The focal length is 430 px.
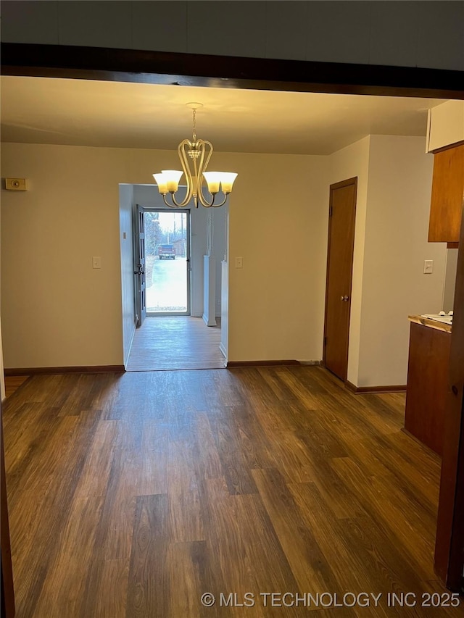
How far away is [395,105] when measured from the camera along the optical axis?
2922 mm

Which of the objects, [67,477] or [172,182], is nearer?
[67,477]

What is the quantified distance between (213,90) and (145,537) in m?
2.51

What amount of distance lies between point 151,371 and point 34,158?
8.26 feet

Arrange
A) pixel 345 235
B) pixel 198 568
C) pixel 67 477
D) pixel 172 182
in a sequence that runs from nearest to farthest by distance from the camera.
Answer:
pixel 198 568 < pixel 67 477 < pixel 172 182 < pixel 345 235

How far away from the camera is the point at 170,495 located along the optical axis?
8.14ft

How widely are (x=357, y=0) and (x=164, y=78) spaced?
68cm

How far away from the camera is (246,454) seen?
2.96 metres

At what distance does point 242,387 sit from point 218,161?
93.8 inches

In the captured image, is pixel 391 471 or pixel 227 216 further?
pixel 227 216

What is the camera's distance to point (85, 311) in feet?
15.3

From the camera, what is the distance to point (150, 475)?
106 inches

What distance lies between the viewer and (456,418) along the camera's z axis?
1.76 meters

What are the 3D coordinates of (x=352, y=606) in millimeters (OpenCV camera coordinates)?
(493, 1214, 1762)

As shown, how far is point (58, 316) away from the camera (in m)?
4.64

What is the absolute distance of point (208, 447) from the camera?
3.05m

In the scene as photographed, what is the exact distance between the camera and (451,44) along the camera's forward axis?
1.47 meters

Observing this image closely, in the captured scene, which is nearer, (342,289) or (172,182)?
(172,182)

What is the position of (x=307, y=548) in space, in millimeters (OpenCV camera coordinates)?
(358, 1146, 2061)

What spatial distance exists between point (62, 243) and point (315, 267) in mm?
2775

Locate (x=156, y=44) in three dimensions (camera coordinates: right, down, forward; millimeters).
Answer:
(-234, -818, 1333)

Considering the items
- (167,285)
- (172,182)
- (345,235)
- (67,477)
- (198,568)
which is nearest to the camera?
(198,568)

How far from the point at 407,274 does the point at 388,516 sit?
2.43 m
